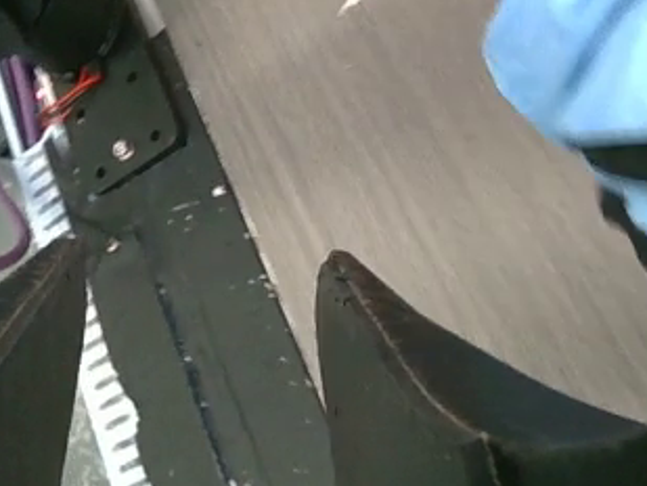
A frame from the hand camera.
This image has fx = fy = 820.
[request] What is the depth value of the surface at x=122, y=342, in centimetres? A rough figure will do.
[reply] 44 cm
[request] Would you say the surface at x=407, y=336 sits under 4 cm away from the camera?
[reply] no
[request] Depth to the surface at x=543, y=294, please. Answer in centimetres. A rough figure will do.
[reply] 36 cm
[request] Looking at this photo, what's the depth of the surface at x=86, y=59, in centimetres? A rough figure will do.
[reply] 45 cm
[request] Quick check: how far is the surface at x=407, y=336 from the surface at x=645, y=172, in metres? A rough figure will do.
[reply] 0.07 m
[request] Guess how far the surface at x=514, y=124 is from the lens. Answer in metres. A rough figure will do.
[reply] 0.37 m
